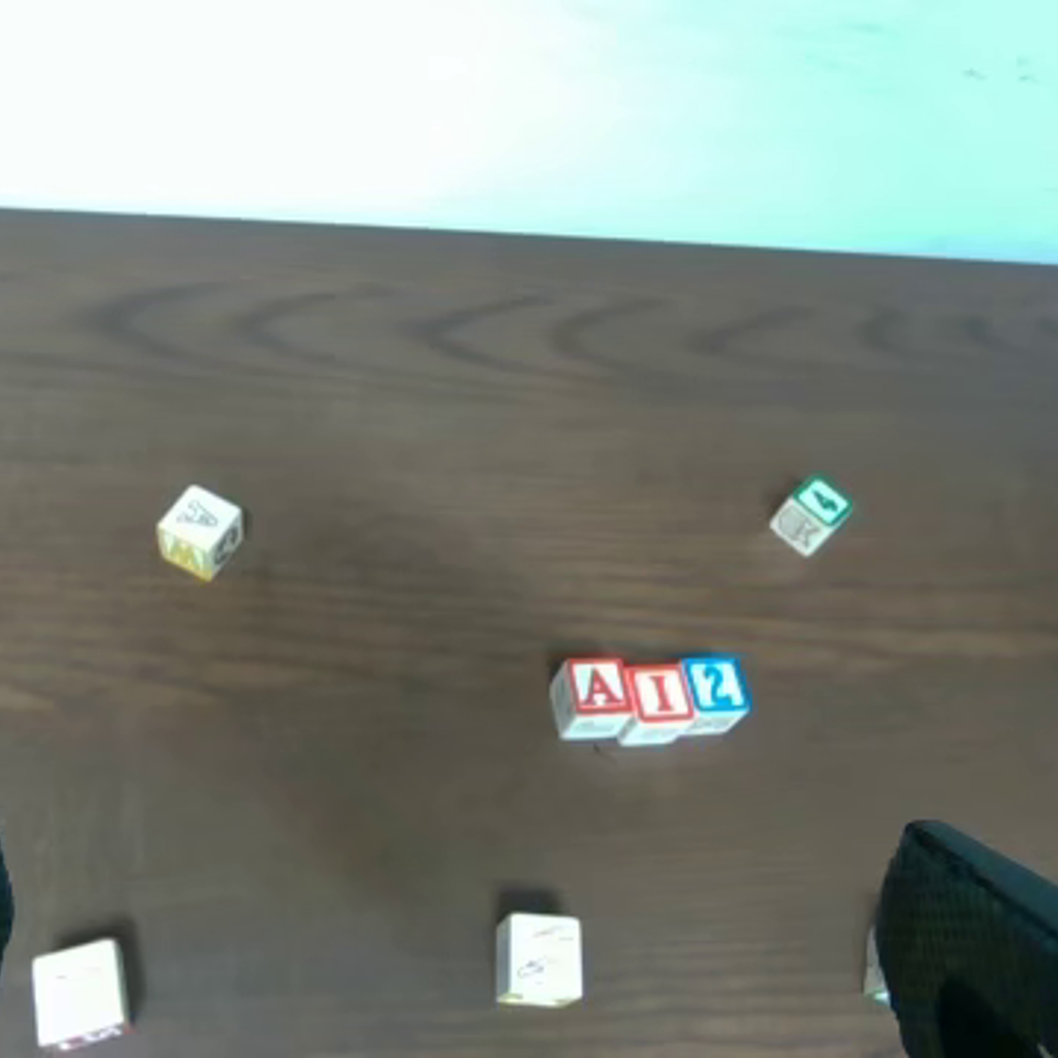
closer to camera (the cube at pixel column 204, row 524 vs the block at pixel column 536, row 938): The block.
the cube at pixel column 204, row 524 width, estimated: 0.036 m.
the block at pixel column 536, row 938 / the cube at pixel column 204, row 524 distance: 0.244 m.
